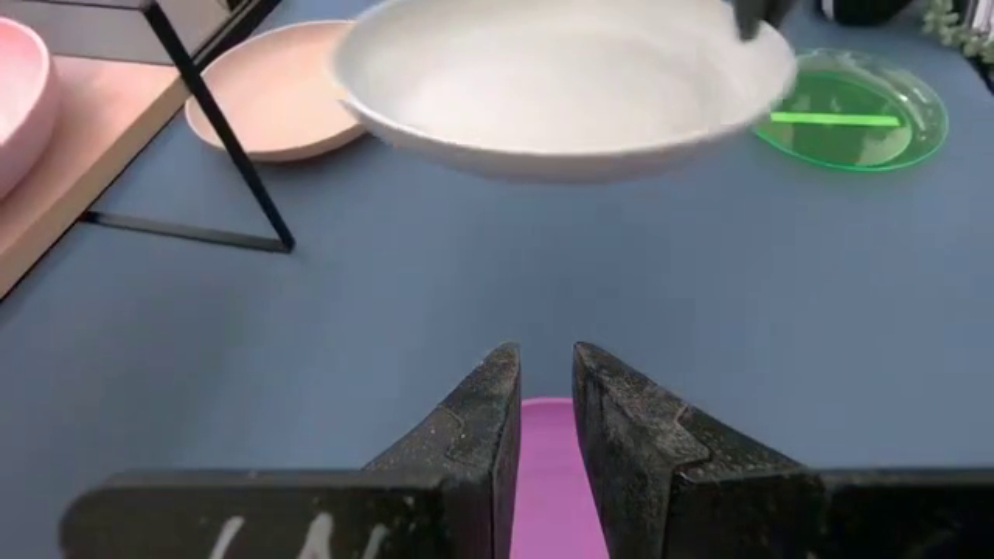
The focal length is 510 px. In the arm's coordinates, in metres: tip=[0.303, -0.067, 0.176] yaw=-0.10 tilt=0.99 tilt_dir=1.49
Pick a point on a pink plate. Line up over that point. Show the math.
Pink plate: pixel (556, 525)
Spot straight below the gripper: (532, 534)
Error right in the image: about 0.012 m
Error up in the image: about 0.004 m
Image right, in the arm's axes = (cos(yaw), sin(yaw)) = (cos(-0.10), sin(-0.10)) = (0.995, -0.100)
Image up, in the arm's axes = (-sin(yaw), cos(yaw)) = (0.100, 0.995)
Move = error right * image right + error up * image up = 0.012 * (0.995, -0.100) + 0.004 * (0.100, 0.995) = (0.012, 0.003) m
New position = tip + move = (0.303, -0.067) + (0.012, 0.003) = (0.315, -0.064) m
Length of the move = sqrt(0.012^2 + 0.003^2) = 0.012 m
Lined up before the move (within 0.02 m)? 0.012 < 0.02, so yes
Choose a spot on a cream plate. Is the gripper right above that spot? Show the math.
Cream plate: pixel (533, 90)
Spot straight below the gripper: (532, 534)
Error right in the image: about 0.003 m
Error up in the image: about 0.169 m
Image right, in the arm's axes = (cos(yaw), sin(yaw)) = (cos(-0.10), sin(-0.10)) = (0.995, -0.100)
Image up, in the arm's axes = (-sin(yaw), cos(yaw)) = (0.100, 0.995)
Move = error right * image right + error up * image up = 0.003 * (0.995, -0.100) + 0.169 * (0.100, 0.995) = (0.020, 0.168) m
New position = tip + move = (0.303, -0.067) + (0.020, 0.168) = (0.323, 0.101) m
Length of the move = sqrt(0.020^2 + 0.168^2) = 0.169 m
Lined up (within 0.02 m)? 0.169 >= 0.02, so no
